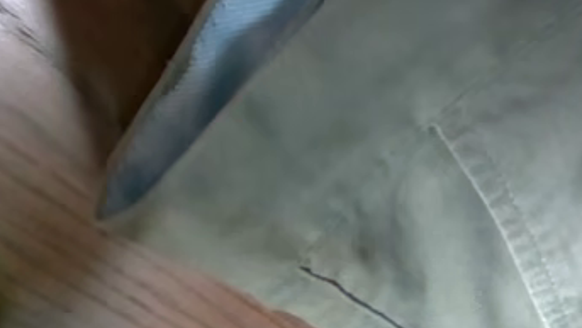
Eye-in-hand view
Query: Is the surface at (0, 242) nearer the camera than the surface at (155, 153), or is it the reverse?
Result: The surface at (155, 153)
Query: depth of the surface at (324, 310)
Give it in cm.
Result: Approximately 13.3 cm
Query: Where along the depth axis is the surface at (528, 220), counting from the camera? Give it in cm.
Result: Approximately 14.1 cm
